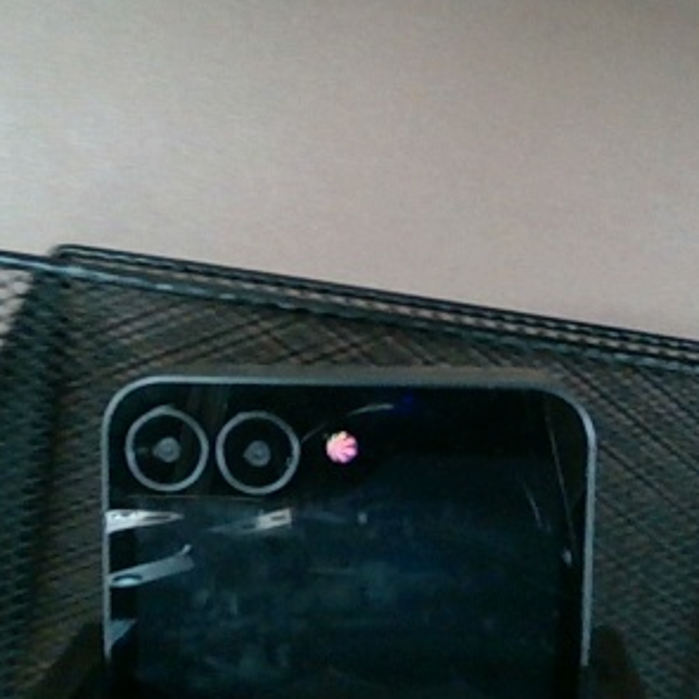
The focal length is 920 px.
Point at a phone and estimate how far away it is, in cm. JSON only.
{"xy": [347, 565], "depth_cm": 14.1}
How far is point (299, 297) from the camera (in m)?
0.249
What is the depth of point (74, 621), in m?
0.252
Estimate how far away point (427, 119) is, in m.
0.251
